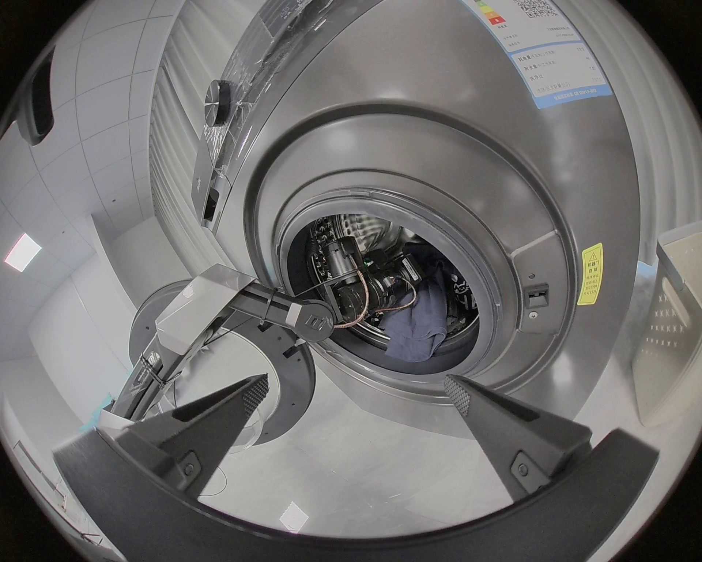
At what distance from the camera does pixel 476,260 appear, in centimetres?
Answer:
about 14 cm
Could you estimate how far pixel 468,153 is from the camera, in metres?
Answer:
about 0.10 m
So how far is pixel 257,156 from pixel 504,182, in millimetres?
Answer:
about 235 mm
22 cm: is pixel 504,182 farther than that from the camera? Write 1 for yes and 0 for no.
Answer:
0
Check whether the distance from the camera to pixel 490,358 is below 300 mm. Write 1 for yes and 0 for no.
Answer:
1
